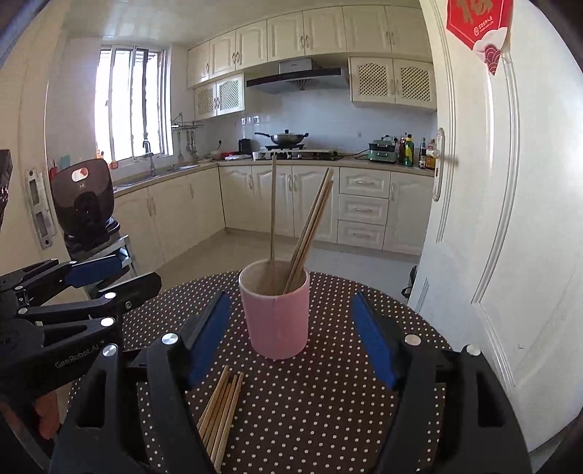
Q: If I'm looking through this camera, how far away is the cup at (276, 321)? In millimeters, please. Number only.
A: 223
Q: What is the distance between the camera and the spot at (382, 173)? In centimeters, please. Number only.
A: 152.8
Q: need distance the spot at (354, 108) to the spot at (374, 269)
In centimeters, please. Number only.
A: 149.1
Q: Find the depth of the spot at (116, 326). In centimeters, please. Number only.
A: 7.5
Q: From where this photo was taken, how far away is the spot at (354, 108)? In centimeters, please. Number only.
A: 183.2
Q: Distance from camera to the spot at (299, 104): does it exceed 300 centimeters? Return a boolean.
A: false
